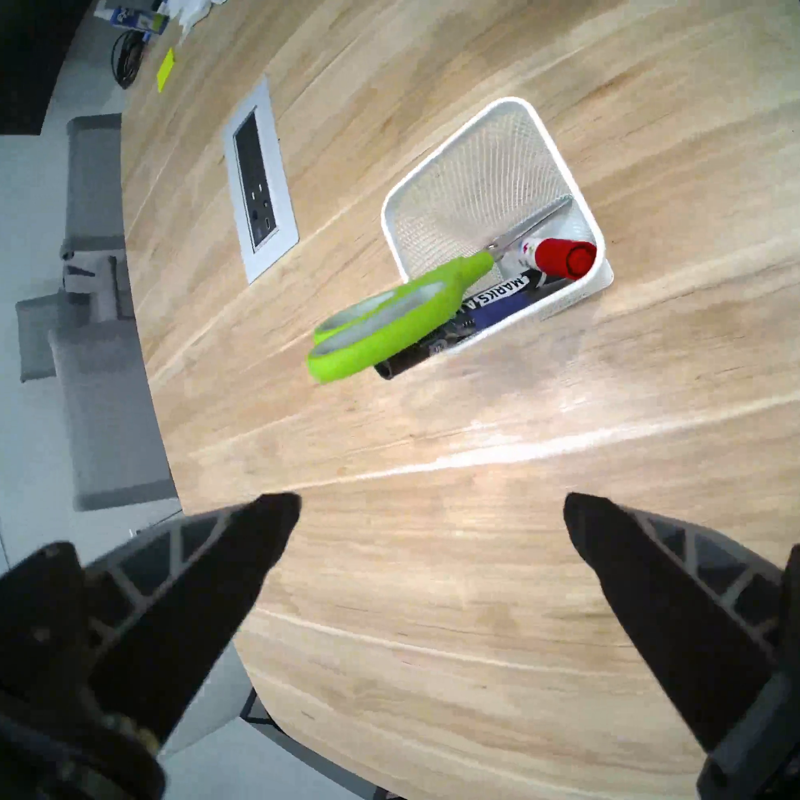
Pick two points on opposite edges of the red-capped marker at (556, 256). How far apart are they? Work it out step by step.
Actual size ≈ 1.8 cm
Opposite edges: (554, 277), (558, 238)
Size in pixels = √((558 − 554)² + (277 − 238)²) = 39 px
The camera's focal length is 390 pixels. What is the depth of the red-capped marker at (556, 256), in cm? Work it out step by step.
Distance from the camera = focal length × actual size ÷ size in pixels = 390 × 1.8 ÷ 39 = 18.0 cm
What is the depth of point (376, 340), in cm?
14.6
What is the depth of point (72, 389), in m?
0.794
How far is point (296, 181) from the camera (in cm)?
41.5
